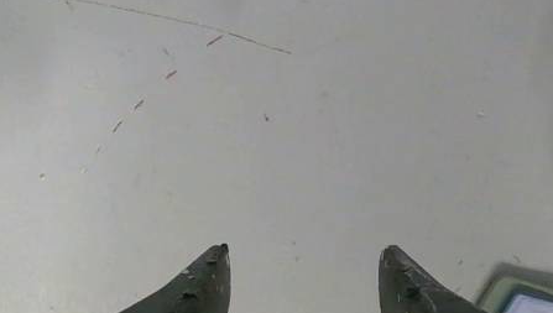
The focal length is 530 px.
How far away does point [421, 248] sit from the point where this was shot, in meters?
around 0.251 m
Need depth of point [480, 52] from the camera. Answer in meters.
around 0.222 m
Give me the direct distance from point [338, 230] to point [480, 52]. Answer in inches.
around 3.8 in
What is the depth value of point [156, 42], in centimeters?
around 18.8 cm
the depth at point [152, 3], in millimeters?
around 184 mm
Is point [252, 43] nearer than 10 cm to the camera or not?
no
